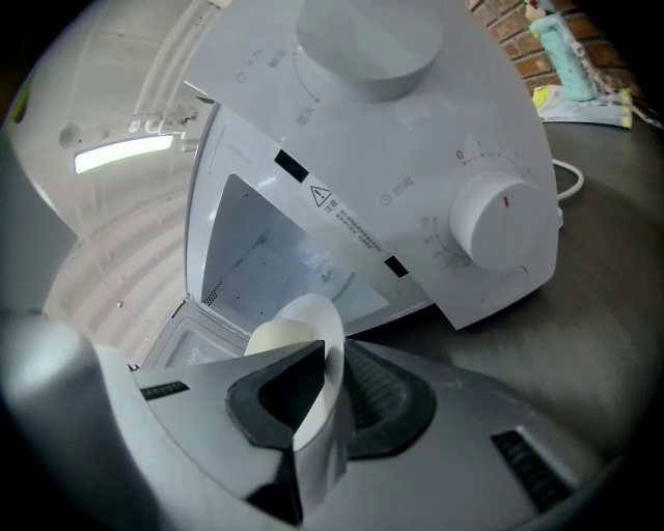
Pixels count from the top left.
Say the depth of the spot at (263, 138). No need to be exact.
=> 7 centimetres.
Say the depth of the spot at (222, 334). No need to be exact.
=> 25 centimetres.
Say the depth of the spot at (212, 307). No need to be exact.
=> 26 centimetres.
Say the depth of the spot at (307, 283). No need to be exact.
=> 40 centimetres.
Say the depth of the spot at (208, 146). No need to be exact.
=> 8 centimetres.
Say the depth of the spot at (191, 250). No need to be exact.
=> 15 centimetres.
